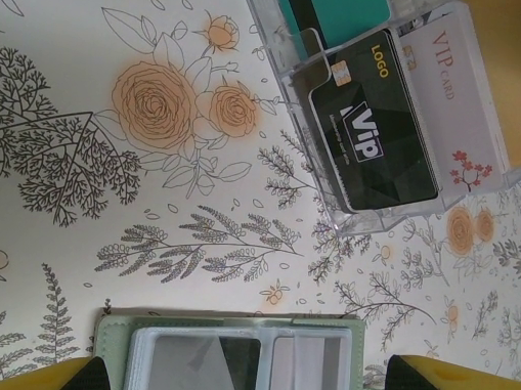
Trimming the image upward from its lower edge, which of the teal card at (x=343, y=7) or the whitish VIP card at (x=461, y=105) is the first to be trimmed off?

The whitish VIP card

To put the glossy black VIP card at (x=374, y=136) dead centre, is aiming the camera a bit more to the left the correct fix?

No

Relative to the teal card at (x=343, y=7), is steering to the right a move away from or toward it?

Toward

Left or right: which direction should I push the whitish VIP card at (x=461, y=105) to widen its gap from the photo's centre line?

Right

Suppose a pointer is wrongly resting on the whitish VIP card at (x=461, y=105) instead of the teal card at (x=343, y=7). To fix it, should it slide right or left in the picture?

Left

